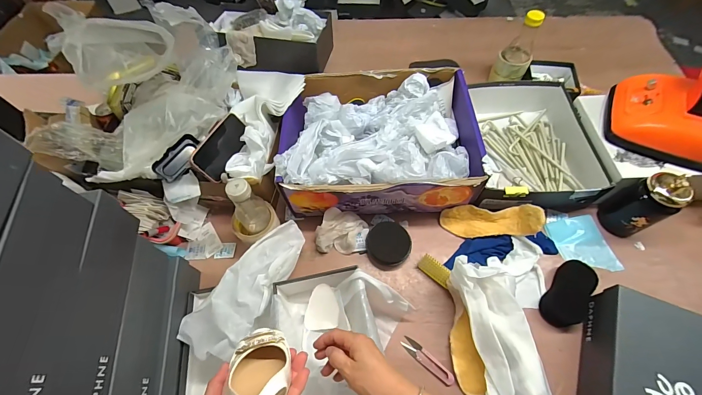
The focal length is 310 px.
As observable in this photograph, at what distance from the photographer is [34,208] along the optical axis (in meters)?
0.328

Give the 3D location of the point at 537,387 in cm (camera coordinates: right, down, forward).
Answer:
(27.6, 28.1, 45.4)

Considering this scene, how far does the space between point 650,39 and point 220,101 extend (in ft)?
4.079

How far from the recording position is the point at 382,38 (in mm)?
1015

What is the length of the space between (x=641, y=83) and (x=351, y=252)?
26.90 inches

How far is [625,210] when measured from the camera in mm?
605

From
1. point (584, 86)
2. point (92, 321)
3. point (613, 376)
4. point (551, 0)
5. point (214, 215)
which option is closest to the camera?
point (92, 321)

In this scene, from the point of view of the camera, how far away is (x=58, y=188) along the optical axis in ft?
1.184

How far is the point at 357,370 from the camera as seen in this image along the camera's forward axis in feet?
1.285

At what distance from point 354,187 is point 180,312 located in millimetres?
393

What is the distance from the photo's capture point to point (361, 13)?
6.746 feet

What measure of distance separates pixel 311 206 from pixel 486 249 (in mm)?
372

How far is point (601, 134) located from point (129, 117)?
3.289 ft

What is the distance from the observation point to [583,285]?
22.63 inches

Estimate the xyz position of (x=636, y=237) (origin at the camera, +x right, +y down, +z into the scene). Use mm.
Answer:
(587, 82, 630)

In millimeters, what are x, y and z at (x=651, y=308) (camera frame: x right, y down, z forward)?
(471, 175, 481)

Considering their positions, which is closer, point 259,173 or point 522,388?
point 522,388

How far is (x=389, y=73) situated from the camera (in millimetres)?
729

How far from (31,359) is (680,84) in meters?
1.038

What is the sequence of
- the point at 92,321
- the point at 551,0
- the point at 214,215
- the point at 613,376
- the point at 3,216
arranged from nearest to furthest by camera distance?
the point at 3,216, the point at 92,321, the point at 613,376, the point at 214,215, the point at 551,0

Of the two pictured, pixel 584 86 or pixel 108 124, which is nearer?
pixel 108 124

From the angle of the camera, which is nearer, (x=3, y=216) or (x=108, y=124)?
(x=3, y=216)

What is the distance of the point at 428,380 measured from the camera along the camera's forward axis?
1.740 feet
